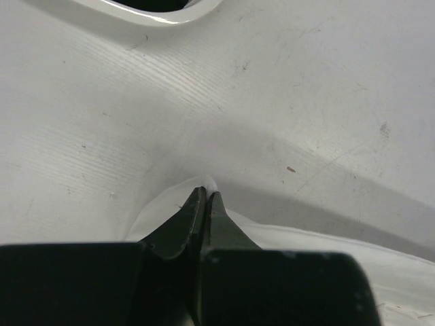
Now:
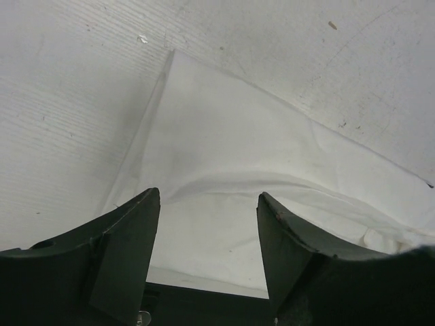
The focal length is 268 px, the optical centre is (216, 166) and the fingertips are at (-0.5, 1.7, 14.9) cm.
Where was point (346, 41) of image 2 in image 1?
[305, 181]
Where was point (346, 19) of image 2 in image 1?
[303, 164]
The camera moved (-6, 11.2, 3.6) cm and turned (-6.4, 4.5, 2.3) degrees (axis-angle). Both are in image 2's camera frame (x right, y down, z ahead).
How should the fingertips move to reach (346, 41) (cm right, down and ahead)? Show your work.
In image 1: (305, 181)
Lens distortion: small
Corrected for the turn = (305, 181) rotated by (6.4, -4.5, -2.3) degrees = (282, 148)
Disparity in y = 148 - 41 = 107 px
Pixels from centre = 148 - 166 = -18 px
Depth = (focal length * move down - pixels from centre * move ahead) / disparity = (268 * 11.2 - (-18) * 3.6) / 107 = (3001.6 - (-64.8)) / 107 = 3066.4 / 107 = 28.7 cm
Right of the camera ~ 14.1 cm
Down from the camera ~ -13.5 cm
From the fingertips = (right, down, depth) - fingertips = (14.1, -13.5, 28.7) - (-0.5, 1.7, 14.9) = (14.6, -15.2, 13.8) cm
Between the fingers? no
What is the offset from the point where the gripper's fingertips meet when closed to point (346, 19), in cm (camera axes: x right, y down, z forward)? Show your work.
In image 1: (303, 164)
Lens distortion: small
Corrected for the turn = (303, 164) rotated by (6.4, -4.5, -2.3) degrees = (280, 131)
Disparity in y = 131 - 19 = 112 px
Pixels from centre = 131 - 166 = -35 px
Depth = (focal length * move down - pixels from centre * move ahead) / disparity = (268 * 11.2 - (-35) * 3.6) / 112 = (3001.6 - (-126)) / 112 = 3127.6 / 112 = 27.9 cm
Right of the camera ~ 13.8 cm
Down from the camera ~ -15.5 cm
From the fingertips = (right, down, depth) - fingertips = (13.8, -15.5, 27.9) - (-0.5, 1.7, 14.9) = (14.3, -17.2, 13.0) cm
Between the fingers? no
